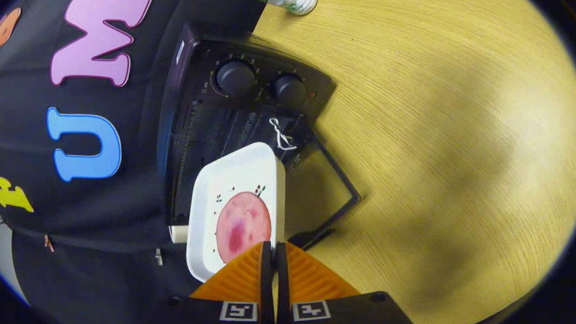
Operator: Is the surface at (309, 103) or is the surface at (448, 100) the farther one from the camera?
Robot: The surface at (309, 103) is more distant.
Operator: Could you estimate how far the surface at (376, 236) is from the camera?
Robot: Around 23.5 cm.
Operator: Is it the case that the surface at (136, 232) lies farther from the camera than the surface at (369, 240)?
Robot: yep
